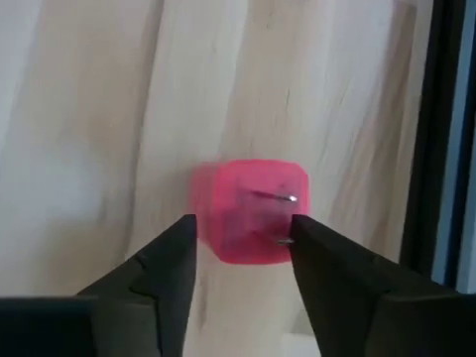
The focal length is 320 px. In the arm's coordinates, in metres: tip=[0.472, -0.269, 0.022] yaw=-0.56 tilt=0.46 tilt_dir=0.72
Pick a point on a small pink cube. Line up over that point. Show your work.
Small pink cube: pixel (250, 210)
Going straight down, the gripper lands at: (250, 230)
Gap right in the picture ≈ -0.001 m
Gap up in the picture ≈ 0.008 m
Picture right, in the arm's axes = (cos(yaw), sin(yaw)) = (cos(-0.56), sin(-0.56)) = (0.847, -0.531)
Picture up, in the arm's axes = (-sin(yaw), cos(yaw)) = (0.531, 0.847)
Move = gap right · picture right + gap up · picture up = -0.001 · (0.847, -0.531) + 0.008 · (0.531, 0.847) = (0.003, 0.007) m
New position = tip + move = (0.472, -0.269) + (0.003, 0.007) = (0.475, -0.262) m
Length of the move = √(0.003² + 0.007²) = 0.008 m
Lined up before the move (within 0.02 m)? 0.008 < 0.02, so yes
